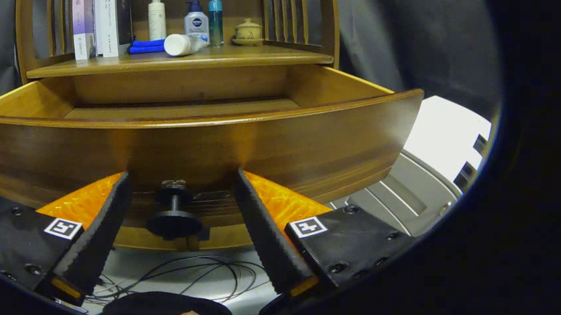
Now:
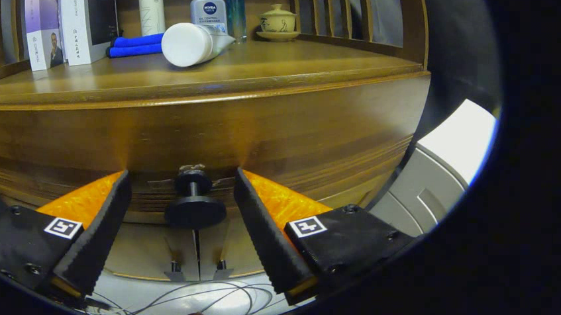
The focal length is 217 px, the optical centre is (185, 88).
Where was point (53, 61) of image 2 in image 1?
[90, 54]
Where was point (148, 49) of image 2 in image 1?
[154, 49]
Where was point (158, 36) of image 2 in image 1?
[161, 41]
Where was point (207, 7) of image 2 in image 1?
[195, 21]
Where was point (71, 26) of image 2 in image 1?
[106, 32]
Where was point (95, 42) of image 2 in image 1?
[120, 43]
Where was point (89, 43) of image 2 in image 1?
[117, 43]
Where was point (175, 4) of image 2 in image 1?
[173, 18]
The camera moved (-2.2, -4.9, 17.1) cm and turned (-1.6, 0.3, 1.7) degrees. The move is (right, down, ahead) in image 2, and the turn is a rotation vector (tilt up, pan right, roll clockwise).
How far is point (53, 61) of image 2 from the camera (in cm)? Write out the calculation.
Match in image 1: (90, 54)
Lens distortion: too large to triangulate
Depth by eye ~ 27.9 cm
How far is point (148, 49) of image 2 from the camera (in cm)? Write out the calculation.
Match in image 1: (154, 49)
Lens distortion: too large to triangulate
Depth by eye ~ 30.4 cm
